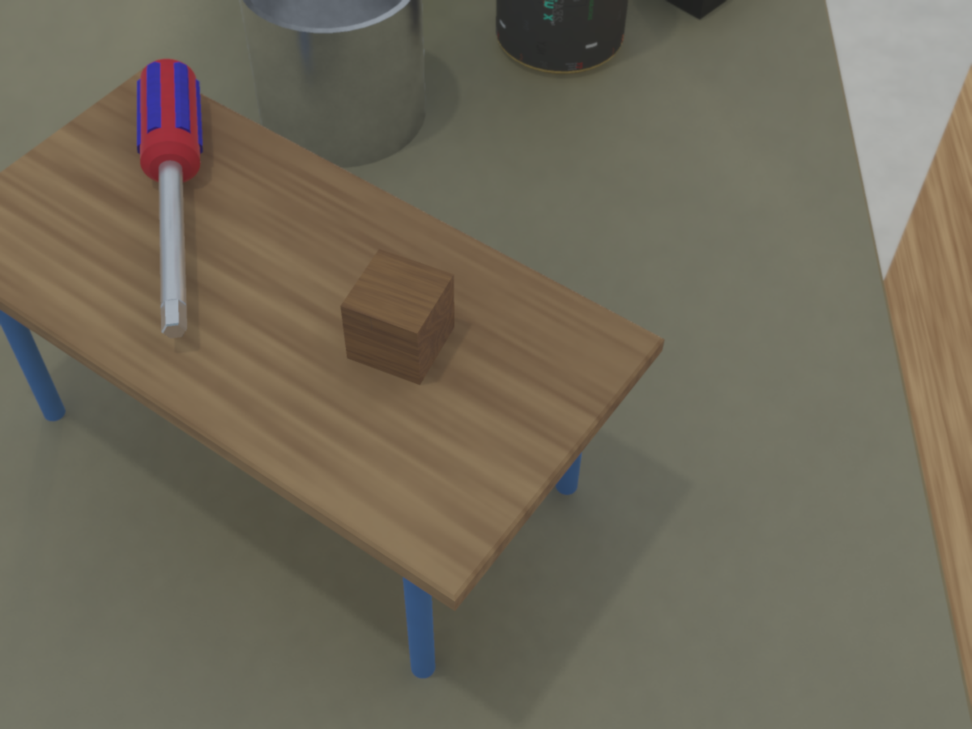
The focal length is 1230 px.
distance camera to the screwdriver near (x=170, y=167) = 0.42 metres.
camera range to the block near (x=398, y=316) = 0.37 metres.
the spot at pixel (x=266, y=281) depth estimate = 0.41 metres.
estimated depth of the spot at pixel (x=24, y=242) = 0.42 metres.
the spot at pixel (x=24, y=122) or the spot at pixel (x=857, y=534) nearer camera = The spot at pixel (x=857, y=534).
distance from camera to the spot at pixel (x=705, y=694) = 0.42 metres.
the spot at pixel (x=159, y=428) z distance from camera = 0.49 metres.
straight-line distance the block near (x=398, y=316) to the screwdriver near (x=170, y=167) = 0.11 metres.
